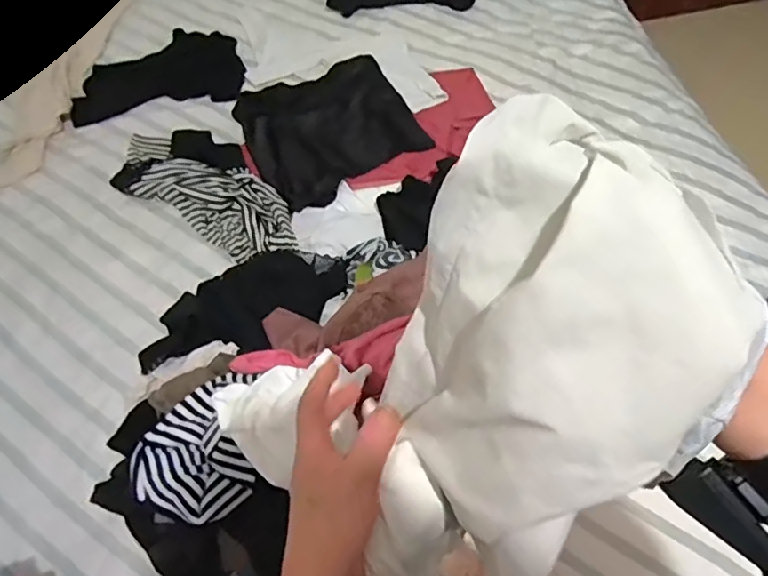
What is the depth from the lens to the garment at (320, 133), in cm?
111.6
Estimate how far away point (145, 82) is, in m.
1.228
